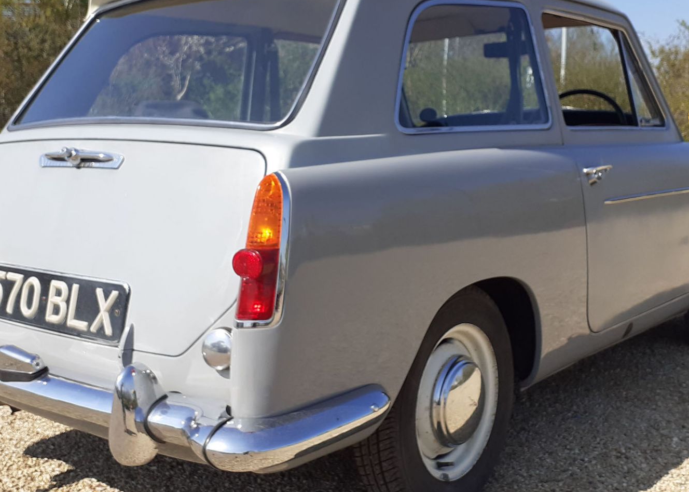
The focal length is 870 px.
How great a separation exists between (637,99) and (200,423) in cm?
304

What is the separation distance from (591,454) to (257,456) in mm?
1881

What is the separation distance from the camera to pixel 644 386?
447cm

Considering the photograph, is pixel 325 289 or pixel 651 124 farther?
pixel 651 124

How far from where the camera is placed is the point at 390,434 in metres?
2.63

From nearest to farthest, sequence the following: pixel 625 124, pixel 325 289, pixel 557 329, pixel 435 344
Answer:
1. pixel 325 289
2. pixel 435 344
3. pixel 557 329
4. pixel 625 124

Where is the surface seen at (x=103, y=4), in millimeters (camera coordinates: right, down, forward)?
(-970, -972, 3489)

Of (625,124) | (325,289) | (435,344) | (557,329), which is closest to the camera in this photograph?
(325,289)

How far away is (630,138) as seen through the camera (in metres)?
3.99

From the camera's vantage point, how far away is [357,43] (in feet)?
8.69

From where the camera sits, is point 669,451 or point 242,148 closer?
point 242,148

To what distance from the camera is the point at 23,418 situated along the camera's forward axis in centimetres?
390

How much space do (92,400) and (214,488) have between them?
931 mm

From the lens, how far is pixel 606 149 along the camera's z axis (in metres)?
3.66

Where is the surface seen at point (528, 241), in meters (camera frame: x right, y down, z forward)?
(0.64, -0.02, 3.02)

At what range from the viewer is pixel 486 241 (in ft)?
9.29

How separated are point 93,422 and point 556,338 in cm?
175

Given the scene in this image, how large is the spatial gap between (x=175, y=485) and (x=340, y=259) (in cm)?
137

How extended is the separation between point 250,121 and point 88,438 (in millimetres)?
1734

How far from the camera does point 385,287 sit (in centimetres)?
246

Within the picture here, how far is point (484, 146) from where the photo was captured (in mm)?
3052

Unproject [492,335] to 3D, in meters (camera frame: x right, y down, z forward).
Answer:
(0.51, 0.31, 3.00)

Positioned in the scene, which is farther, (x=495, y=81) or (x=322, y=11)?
(x=495, y=81)
